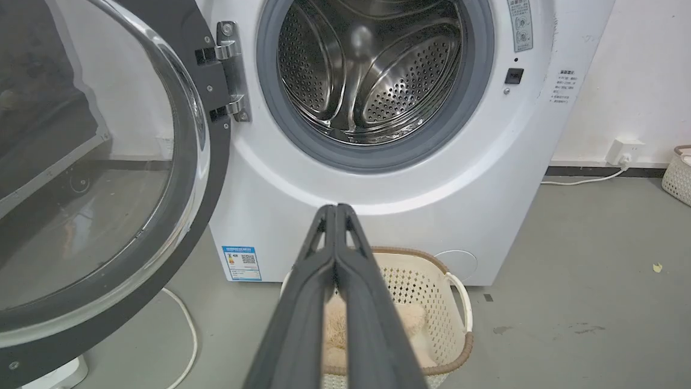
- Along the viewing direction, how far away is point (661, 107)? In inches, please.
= 38.2
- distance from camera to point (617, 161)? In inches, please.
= 41.5
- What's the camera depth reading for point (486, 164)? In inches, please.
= 19.6
